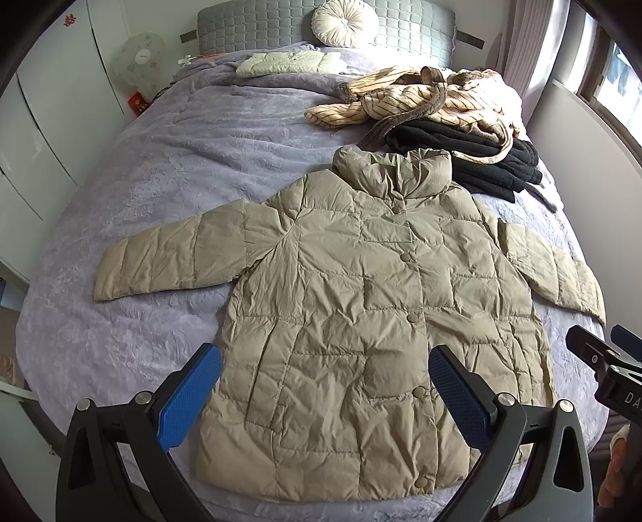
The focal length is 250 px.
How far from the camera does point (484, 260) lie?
0.37 m

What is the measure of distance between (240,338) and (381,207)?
1.063 ft

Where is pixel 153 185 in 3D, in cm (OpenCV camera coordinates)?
(-49.6, -25.5, 55.3)

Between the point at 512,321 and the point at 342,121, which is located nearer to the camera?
the point at 512,321

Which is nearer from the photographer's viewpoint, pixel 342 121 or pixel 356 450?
pixel 356 450

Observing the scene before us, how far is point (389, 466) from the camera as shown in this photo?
0.22 m

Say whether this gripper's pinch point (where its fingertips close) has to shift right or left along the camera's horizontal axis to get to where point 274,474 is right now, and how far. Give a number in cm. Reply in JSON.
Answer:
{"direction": "left", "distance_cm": 6.0}

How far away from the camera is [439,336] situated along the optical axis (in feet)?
1.01

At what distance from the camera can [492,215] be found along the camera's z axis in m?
0.41

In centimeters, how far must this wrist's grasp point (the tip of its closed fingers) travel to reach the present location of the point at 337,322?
20.5

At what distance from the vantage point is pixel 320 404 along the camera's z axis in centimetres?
27.4

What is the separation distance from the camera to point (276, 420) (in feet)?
0.86

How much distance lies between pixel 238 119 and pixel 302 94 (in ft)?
0.90

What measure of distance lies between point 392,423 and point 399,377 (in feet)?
0.20

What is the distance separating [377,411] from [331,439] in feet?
0.22

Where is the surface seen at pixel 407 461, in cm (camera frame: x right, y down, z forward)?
(9.8, 22.2, 21.6)

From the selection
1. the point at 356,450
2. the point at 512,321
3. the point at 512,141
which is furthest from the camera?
the point at 512,141

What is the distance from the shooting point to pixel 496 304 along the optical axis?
0.33 metres

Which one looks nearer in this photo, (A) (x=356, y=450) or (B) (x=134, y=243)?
(A) (x=356, y=450)

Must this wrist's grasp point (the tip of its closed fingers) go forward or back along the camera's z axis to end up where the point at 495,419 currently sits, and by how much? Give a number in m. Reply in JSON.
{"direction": "back", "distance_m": 0.075}

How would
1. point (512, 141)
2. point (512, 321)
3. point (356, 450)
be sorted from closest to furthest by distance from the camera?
1. point (356, 450)
2. point (512, 321)
3. point (512, 141)

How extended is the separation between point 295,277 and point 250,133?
52.3 centimetres

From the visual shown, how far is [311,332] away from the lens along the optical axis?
0.33 m

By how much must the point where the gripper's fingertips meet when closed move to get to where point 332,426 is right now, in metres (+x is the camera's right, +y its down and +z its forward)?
(0.011, 0.150, 0.125)

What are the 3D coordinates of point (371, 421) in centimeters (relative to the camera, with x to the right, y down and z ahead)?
(5.7, 17.9, 25.4)

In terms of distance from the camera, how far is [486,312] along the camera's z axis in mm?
323

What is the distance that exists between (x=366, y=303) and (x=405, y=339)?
76 millimetres
